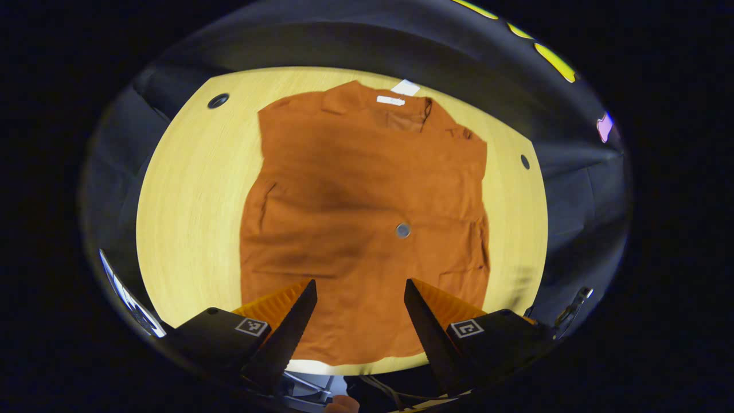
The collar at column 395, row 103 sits 30 cm from the camera.
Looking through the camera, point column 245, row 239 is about 22 cm away.
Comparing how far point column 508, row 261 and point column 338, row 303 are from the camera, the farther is point column 508, row 261.
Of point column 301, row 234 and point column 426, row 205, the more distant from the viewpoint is point column 426, row 205.
